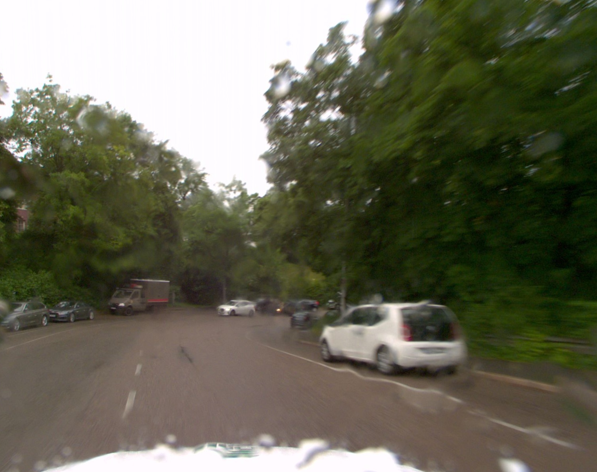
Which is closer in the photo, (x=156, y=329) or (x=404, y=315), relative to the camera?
(x=404, y=315)

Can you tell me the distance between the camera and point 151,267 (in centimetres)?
4048

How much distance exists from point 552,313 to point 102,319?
2447 cm

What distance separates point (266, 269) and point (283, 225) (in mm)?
27546

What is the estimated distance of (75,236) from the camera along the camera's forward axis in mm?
27937

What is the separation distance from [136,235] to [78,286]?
20.9ft

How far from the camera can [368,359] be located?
336 inches

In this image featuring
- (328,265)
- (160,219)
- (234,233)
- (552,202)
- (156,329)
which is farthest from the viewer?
(234,233)

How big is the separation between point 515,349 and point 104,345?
11918mm

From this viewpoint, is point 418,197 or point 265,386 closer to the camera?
point 265,386

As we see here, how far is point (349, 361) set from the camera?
9605mm

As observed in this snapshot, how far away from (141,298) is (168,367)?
24.9 meters

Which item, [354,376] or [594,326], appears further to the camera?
[594,326]

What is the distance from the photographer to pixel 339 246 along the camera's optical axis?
1691 cm

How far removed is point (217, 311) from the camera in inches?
1494

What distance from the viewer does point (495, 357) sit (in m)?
9.65

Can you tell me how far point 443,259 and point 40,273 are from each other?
85.6ft

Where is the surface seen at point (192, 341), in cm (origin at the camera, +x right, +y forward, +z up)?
(-420, 1432, -400)

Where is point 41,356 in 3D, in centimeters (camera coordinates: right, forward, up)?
(-741, 963, -332)

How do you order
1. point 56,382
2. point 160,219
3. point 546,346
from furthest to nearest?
point 160,219 > point 546,346 > point 56,382

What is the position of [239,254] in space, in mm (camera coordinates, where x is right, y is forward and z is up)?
(-7034, 44488, -2051)

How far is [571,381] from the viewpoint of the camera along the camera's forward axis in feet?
22.6

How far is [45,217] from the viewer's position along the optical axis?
29310 millimetres
